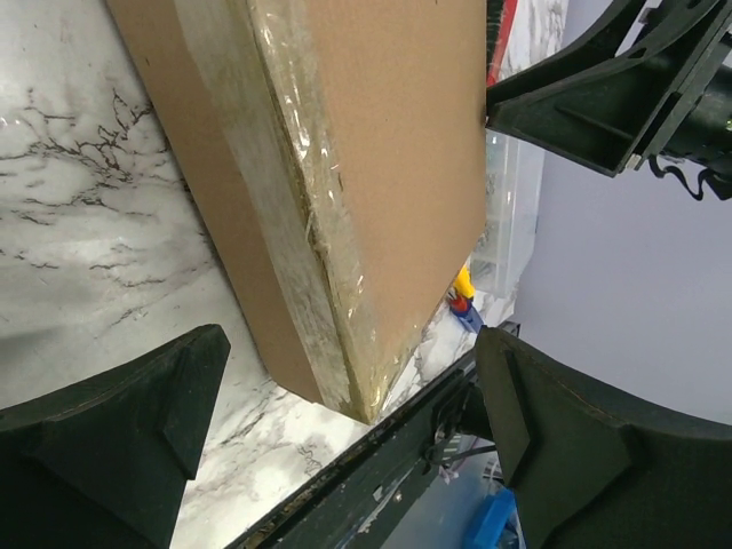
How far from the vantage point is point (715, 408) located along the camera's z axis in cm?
71.8

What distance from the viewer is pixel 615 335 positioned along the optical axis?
2.542 ft

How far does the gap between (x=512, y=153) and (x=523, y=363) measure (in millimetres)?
388

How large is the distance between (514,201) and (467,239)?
0.716ft

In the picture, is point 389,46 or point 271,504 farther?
point 271,504

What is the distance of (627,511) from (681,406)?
0.85m

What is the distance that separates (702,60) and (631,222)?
1.850 ft

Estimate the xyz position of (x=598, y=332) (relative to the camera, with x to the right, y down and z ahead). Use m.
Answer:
(0.405, 0.092, 0.788)

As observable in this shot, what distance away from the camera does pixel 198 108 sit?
139mm

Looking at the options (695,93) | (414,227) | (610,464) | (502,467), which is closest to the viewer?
(610,464)

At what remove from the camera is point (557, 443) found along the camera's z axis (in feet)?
0.29

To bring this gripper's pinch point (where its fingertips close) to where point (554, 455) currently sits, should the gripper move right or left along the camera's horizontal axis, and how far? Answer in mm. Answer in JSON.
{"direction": "right", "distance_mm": 44}

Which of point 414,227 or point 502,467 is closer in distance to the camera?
point 502,467

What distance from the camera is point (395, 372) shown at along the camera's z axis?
0.22 meters

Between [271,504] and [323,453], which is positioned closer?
[271,504]

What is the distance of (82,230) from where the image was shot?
146 mm

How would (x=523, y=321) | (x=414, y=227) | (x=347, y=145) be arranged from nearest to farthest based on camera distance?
(x=347, y=145) → (x=414, y=227) → (x=523, y=321)

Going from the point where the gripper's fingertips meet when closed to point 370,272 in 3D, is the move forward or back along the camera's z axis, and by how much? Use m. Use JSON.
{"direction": "forward", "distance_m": 0.036}

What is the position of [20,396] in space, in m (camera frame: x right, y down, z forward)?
(-0.110, 0.037, 0.139)

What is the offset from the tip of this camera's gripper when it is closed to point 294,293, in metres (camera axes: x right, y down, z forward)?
(-0.022, -0.014, 0.025)

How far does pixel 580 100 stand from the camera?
25.5 cm

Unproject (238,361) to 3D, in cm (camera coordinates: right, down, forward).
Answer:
(-6.5, 4.1, 22.2)

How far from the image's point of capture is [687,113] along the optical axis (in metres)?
0.26

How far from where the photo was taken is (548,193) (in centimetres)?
79.0

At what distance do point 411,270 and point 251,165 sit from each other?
10.3cm

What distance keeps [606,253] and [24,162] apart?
811 millimetres

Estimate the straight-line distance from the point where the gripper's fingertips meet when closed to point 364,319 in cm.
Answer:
3.8
